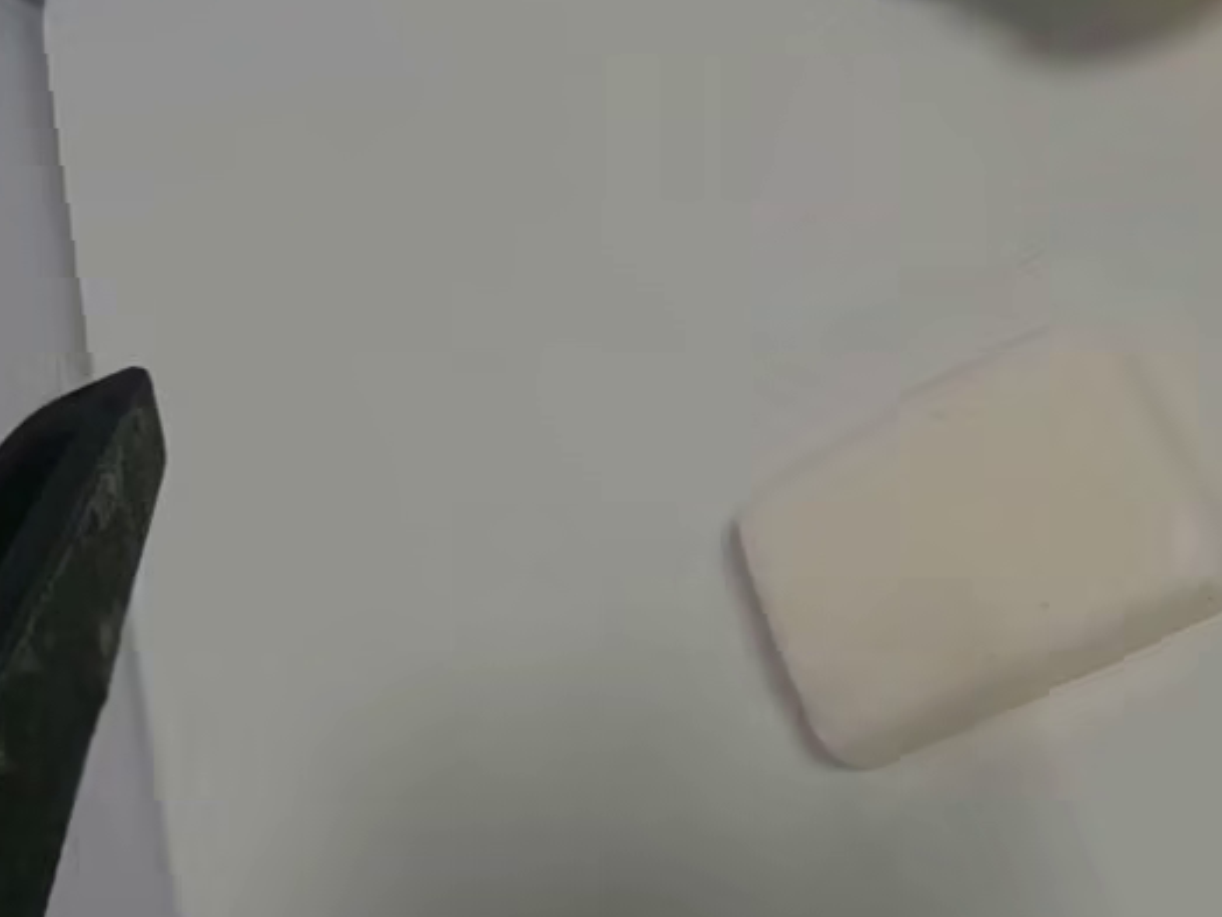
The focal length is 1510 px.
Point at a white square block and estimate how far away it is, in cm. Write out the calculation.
Pixel: (989, 547)
Opposite edges: (772, 635), (1181, 451)
Span in the image = √((1181 - 772)² + (635 - 451)²) = 448 px
Physical span ≈ 8.4 cm
Distance = focal length × physical span / span in the image = 1510 × 8.4 / 448 = 28.3 cm
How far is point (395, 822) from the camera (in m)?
0.371
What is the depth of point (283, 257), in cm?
45.9
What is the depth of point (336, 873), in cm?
37.7
